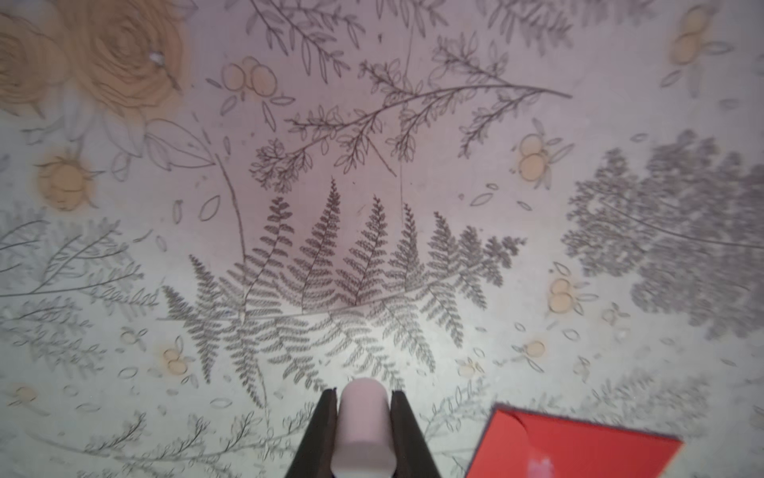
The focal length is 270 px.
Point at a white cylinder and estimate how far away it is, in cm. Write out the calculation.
Location: (364, 452)
Edge pixels: (336, 428), (391, 428)
Span in the image = 391 - 336 = 55 px
Real span ≈ 1.5 cm
Distance from the camera = focal length · real span / span in the image = 270 · 1.5 / 55 = 7.4 cm
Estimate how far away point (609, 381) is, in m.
0.13
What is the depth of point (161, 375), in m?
0.13
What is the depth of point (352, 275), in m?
0.11
